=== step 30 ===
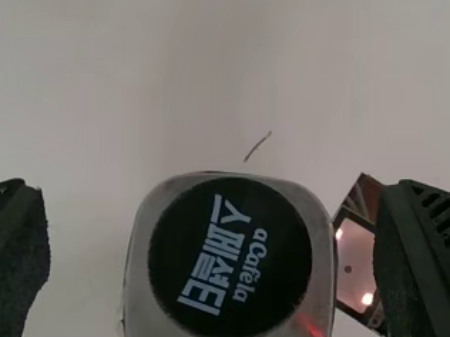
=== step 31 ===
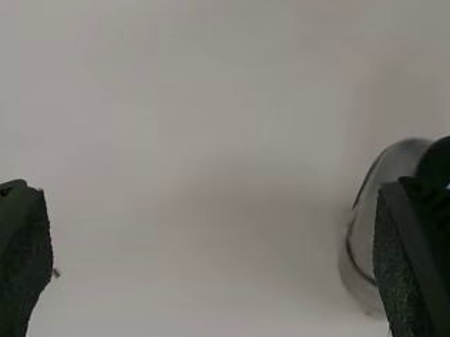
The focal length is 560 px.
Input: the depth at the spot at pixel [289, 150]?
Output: about 362 millimetres
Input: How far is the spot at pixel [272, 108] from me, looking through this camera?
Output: about 372 millimetres
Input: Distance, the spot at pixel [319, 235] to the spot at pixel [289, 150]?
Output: about 59 millimetres
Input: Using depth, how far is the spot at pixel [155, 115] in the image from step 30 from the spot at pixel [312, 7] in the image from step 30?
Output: about 114 millimetres
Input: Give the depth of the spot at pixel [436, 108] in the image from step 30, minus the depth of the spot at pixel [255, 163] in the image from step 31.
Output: -51 millimetres
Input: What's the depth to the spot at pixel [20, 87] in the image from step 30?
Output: about 316 millimetres
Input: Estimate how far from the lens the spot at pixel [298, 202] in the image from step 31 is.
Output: about 350 millimetres
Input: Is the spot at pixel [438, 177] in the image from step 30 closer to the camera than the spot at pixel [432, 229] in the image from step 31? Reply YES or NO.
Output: NO
